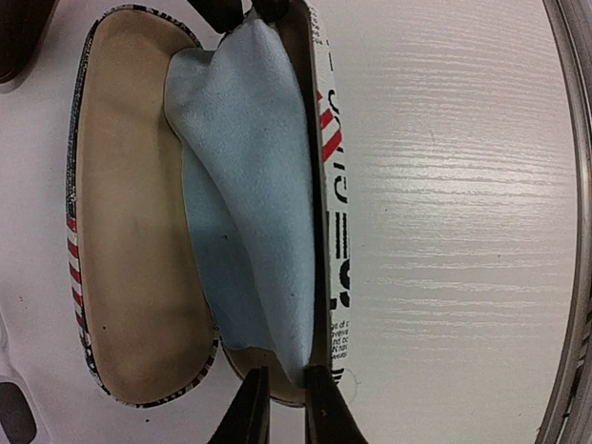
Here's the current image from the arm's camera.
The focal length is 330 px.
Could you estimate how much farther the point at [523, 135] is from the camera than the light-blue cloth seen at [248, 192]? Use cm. 2.3
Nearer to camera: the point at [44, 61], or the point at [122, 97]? point at [122, 97]
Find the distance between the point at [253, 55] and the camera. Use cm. 10.4
